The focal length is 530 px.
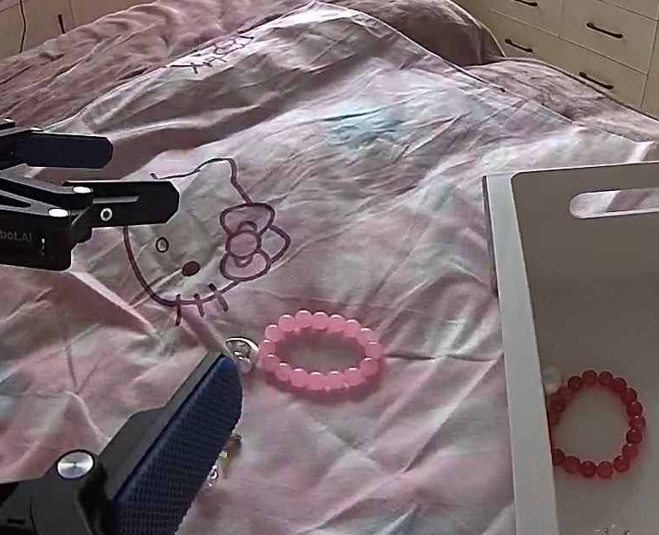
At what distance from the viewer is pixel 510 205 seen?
27.8 centimetres

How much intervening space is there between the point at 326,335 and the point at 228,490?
12.4cm

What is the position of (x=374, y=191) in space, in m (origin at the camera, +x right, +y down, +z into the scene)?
(0.038, -0.065, 0.448)

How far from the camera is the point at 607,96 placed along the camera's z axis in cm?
53.0

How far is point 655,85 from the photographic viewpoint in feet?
3.952

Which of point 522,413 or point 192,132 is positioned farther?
point 192,132

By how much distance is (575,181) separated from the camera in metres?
0.292

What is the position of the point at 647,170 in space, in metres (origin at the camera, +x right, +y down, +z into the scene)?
(0.192, -0.057, 0.275)

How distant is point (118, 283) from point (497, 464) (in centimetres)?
30.7

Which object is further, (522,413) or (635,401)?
(635,401)

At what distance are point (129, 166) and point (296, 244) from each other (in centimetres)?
21.3

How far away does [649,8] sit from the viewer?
43.19 inches

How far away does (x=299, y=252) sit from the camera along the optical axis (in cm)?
40.9

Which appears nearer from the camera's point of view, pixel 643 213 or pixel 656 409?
pixel 656 409

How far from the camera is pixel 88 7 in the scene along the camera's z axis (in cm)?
142.6

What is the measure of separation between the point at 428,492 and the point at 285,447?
0.088 meters

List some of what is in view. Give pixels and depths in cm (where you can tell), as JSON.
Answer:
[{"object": "bin", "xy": [628, 282], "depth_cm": 32.9}, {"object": "red bead bracelet", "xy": [596, 424]}]

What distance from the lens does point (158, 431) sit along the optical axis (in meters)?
0.092
